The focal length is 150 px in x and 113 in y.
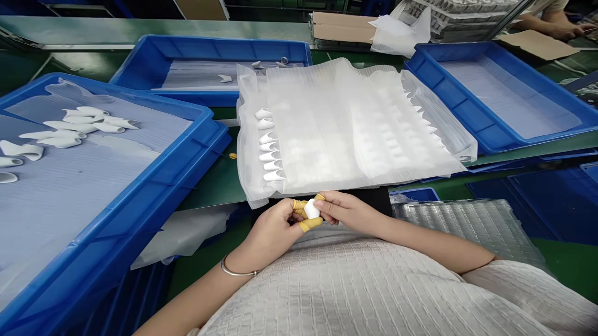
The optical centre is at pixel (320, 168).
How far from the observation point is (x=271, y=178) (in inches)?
10.75

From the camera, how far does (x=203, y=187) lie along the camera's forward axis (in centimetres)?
38.4

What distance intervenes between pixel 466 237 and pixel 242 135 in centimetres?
90.0

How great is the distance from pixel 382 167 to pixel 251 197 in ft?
0.825

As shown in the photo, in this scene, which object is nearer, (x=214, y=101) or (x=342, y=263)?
(x=342, y=263)

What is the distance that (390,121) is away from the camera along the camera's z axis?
347mm

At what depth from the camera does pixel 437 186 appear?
1328 millimetres

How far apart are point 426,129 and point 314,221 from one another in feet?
1.210

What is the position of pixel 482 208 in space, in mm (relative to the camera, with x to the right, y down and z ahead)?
(710, 233, 639)

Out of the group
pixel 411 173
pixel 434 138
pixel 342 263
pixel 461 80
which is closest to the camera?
pixel 342 263

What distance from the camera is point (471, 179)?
1314 millimetres

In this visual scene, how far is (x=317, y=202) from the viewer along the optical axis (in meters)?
0.232

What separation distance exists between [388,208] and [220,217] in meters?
0.747

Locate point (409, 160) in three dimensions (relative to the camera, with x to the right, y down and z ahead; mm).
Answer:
(186, -20, 306)

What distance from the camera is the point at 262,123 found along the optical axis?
1.049ft

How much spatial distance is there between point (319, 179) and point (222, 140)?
0.942 ft

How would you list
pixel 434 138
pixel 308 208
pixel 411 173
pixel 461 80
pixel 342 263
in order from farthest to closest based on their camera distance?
1. pixel 461 80
2. pixel 434 138
3. pixel 411 173
4. pixel 308 208
5. pixel 342 263

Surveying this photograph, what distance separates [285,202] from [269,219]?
0.120 ft

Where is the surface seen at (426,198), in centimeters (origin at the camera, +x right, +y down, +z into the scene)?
(71.7, 27.0, 98.7)

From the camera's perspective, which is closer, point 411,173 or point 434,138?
point 411,173

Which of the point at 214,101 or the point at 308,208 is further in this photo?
the point at 214,101

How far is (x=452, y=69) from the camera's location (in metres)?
0.621

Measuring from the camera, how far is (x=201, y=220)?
0.692 m
